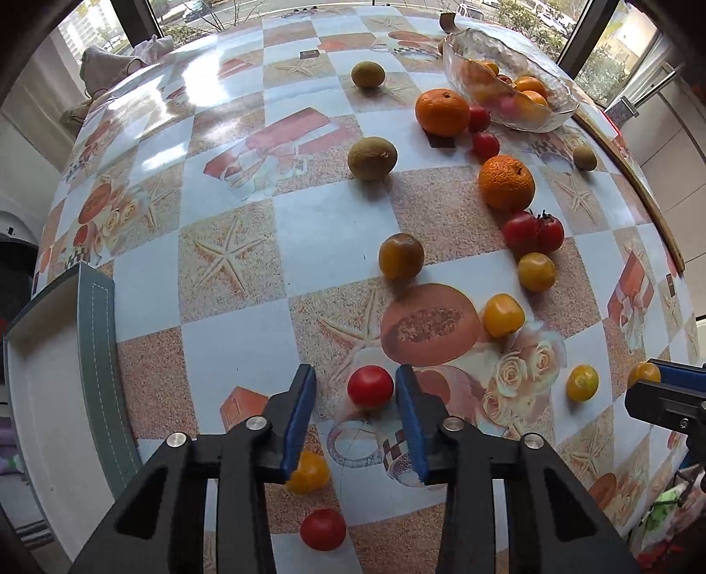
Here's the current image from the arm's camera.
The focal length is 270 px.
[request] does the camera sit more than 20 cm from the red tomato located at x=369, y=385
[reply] no
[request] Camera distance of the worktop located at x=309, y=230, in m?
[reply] Close to 0.143 m.
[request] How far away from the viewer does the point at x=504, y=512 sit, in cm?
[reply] I'd estimate 10.7 cm.
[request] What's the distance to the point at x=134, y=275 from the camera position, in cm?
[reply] About 13.7 cm from the camera.
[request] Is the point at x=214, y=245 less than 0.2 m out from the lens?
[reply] yes
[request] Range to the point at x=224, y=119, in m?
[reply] Estimated at 0.166 m.
